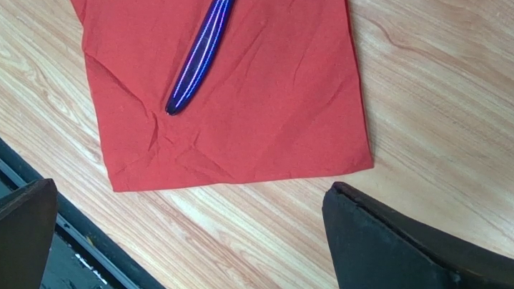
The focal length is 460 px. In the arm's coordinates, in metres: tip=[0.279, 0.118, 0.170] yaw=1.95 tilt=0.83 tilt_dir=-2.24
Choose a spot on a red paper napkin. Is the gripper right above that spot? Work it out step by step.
Red paper napkin: pixel (275, 119)
Where the gripper would land: (312, 124)
Error right in the picture ≈ -0.024 m
Error up in the picture ≈ 0.002 m
Picture right, in the arm's axes = (cos(yaw), sin(yaw)) = (cos(1.95), sin(1.95)) = (-0.370, 0.929)
Picture up, in the arm's axes = (-sin(yaw), cos(yaw)) = (-0.929, -0.370)
Move = error right × picture right + error up × picture up = -0.024 × (-0.370, 0.929) + 0.002 × (-0.929, -0.370) = (0.007, -0.023) m
Goal = tip + move = (0.279, 0.118) + (0.007, -0.023) = (0.286, 0.095) m
Distance to move = √(0.007² + (-0.023)²) = 0.024 m
Lined up (within 0.02 m)? 0.024 ≥ 0.02, so no
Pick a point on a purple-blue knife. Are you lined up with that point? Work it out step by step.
Purple-blue knife: pixel (220, 22)
Where the gripper would land: (312, 124)
Error right in the picture ≈ -0.062 m
Error up in the picture ≈ 0.063 m
Picture right, in the arm's axes = (cos(yaw), sin(yaw)) = (cos(1.95), sin(1.95)) = (-0.370, 0.929)
Picture up, in the arm's axes = (-sin(yaw), cos(yaw)) = (-0.929, -0.370)
Move = error right × picture right + error up × picture up = -0.062 × (-0.370, 0.929) + 0.063 × (-0.929, -0.370) = (-0.036, -0.081) m
Goal = tip + move = (0.279, 0.118) + (-0.036, -0.081) = (0.243, 0.037) m
Distance to move = √((-0.036)² + (-0.081)²) = 0.089 m
Lined up (within 0.02 m)? 0.089 ≥ 0.02, so no
